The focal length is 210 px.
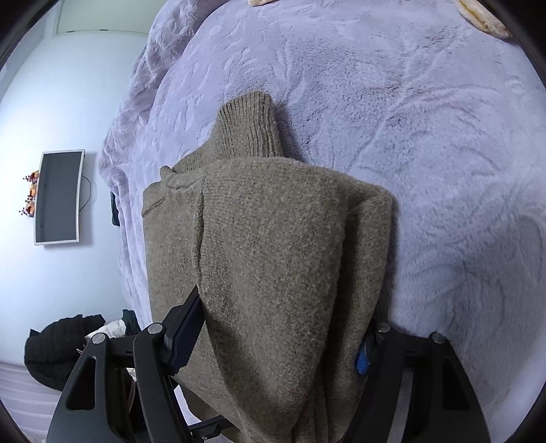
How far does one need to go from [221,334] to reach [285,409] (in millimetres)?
51

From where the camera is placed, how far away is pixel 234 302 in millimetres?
92

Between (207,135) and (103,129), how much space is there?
1.811 m

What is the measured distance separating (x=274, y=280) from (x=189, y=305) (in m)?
0.049

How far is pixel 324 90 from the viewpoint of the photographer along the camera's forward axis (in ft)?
0.251

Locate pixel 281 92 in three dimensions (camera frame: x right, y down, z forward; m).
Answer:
(0.007, -0.077, 0.097)

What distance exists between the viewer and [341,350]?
72mm

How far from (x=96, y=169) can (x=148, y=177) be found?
146.9 centimetres

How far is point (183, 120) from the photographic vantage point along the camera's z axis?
0.616 ft

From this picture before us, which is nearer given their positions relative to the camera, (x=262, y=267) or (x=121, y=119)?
(x=262, y=267)

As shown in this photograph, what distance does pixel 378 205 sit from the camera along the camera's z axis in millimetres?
66

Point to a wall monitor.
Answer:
(60,198)

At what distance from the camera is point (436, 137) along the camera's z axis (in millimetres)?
43

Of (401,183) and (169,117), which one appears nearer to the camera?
(401,183)

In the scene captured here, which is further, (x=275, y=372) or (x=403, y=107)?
(x=275, y=372)

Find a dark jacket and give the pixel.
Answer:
(58, 351)

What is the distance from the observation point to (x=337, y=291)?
0.075 m

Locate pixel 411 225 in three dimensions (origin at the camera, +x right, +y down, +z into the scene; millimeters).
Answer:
(50, -2, 60)

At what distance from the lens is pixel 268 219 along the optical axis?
3.09 inches
